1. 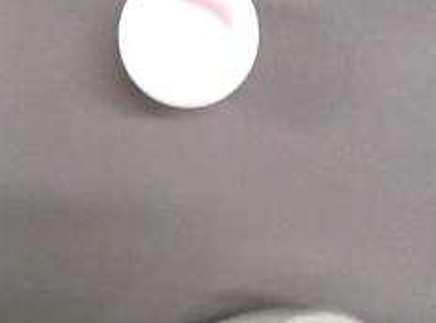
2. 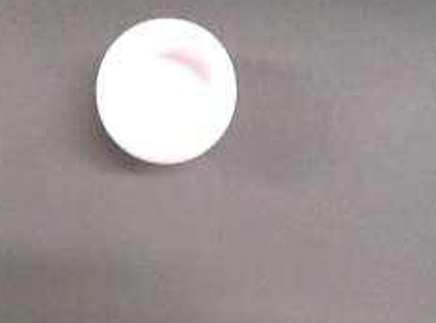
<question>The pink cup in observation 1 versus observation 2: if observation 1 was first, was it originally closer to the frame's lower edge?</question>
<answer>no</answer>
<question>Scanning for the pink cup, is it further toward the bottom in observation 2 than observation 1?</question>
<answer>yes</answer>
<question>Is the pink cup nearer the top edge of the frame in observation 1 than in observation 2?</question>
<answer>yes</answer>
